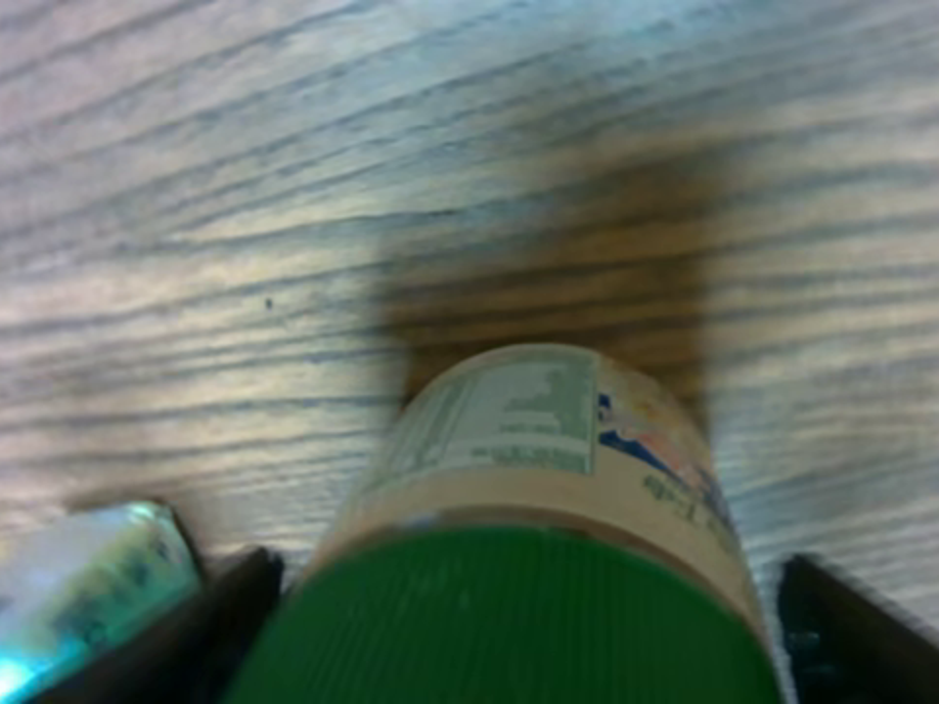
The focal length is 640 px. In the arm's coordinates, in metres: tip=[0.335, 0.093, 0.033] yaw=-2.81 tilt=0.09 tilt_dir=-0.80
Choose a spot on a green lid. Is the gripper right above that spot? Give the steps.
Green lid: at (468, 615)
Spot straight below the gripper: (556, 449)
Offset right in the picture ~ -0.006 m
Offset up in the picture ~ 0.022 m (measured parallel to the ground, though from here the point appears below the landing spot)
Picture right, in the arm's axes = (cos(yaw), sin(yaw)) = (cos(-2.81), sin(-2.81)) = (-0.946, -0.326)
Picture up, in the arm's axes = (-sin(yaw), cos(yaw)) = (0.326, -0.946)
Move = offset right * picture right + offset up * picture up = -0.006 * (-0.946, -0.326) + 0.022 * (0.326, -0.946) = (0.013, -0.019) m
Goal = tip + move = (0.335, 0.093) + (0.013, -0.019) = (0.348, 0.074) m
Length of the move = sqrt(0.013**2 + (-0.019)**2) = 0.023 m
Lined up (within 0.02 m)? 0.023 >= 0.02, so no
